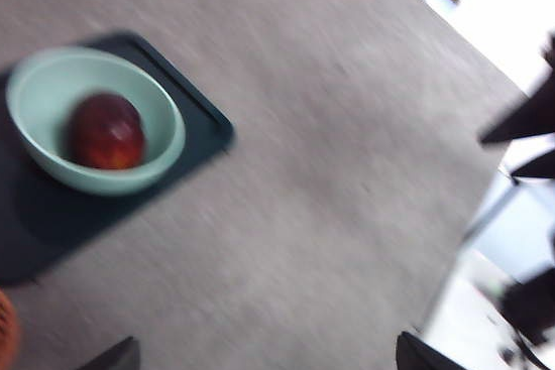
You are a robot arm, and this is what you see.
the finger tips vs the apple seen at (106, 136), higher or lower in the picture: lower
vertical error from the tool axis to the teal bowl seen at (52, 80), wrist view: up by 2.4 inches
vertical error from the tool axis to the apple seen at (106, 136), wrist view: up by 0.9 inches
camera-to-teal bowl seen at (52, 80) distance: 14.4 inches
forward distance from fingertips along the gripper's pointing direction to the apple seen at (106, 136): 9.5 inches
